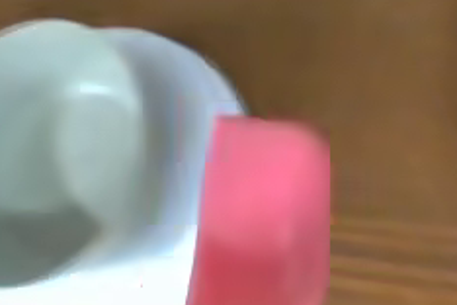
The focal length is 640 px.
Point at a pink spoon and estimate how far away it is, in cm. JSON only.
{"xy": [252, 227], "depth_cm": 11.1}
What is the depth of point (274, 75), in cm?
33.4
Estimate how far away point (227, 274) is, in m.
0.11
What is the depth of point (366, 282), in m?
0.28
